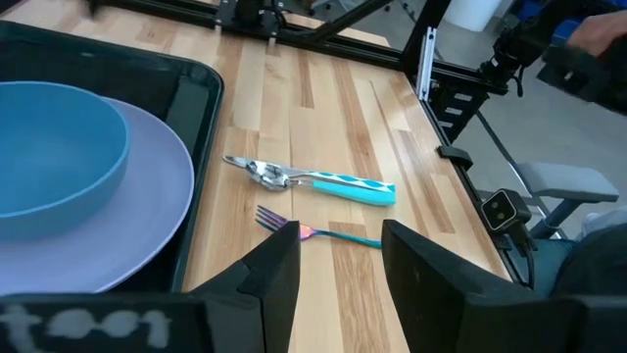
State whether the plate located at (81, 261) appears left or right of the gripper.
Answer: left
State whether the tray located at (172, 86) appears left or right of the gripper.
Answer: left
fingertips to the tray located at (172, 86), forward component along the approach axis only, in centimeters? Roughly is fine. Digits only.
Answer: 39
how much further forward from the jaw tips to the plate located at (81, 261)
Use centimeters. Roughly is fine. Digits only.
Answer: 13
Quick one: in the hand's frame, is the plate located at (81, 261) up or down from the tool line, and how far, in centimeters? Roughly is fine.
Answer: down: 10
